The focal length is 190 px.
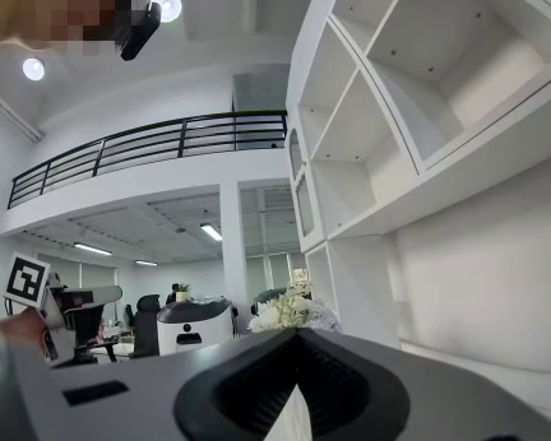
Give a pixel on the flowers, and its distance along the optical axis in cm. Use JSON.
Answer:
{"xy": [285, 307], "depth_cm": 30.9}

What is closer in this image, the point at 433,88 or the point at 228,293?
the point at 433,88

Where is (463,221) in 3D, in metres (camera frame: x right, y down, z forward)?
(0.488, -0.009, 0.365)

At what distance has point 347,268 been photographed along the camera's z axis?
1.945 feet

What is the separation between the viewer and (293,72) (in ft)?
6.341

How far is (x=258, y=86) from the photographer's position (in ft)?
11.001

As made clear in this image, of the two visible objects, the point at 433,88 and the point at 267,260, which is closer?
the point at 433,88

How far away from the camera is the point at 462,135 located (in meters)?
0.168

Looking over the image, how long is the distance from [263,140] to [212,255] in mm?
3602

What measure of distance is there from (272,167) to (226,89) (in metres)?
2.130

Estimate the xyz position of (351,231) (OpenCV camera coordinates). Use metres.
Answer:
(0.224, 0.030, 0.538)

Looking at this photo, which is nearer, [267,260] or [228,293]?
[228,293]

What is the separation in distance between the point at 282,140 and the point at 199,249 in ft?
11.870

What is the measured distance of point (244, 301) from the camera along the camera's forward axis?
182.7cm

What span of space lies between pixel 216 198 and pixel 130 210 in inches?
56.18

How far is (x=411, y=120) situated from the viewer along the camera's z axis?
0.269 m

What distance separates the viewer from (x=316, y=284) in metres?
0.820

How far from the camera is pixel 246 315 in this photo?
1780 millimetres
